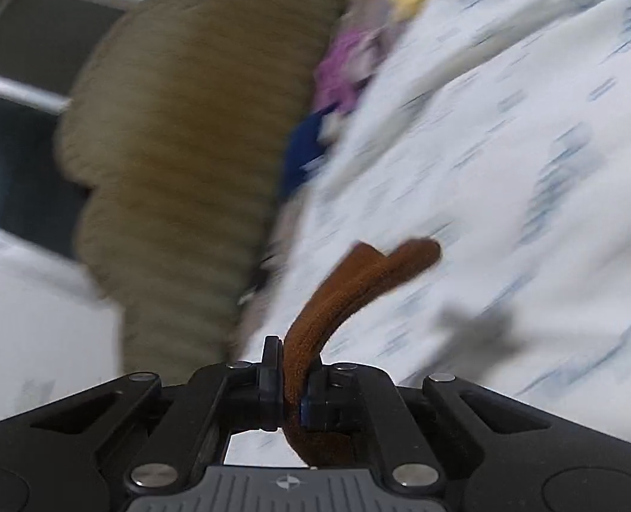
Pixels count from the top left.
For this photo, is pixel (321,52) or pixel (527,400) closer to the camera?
pixel (527,400)
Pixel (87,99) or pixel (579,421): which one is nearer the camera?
pixel (579,421)
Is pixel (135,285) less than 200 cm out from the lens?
yes
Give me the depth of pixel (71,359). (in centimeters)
115
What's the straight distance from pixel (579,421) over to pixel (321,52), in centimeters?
158
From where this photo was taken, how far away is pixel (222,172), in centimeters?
131
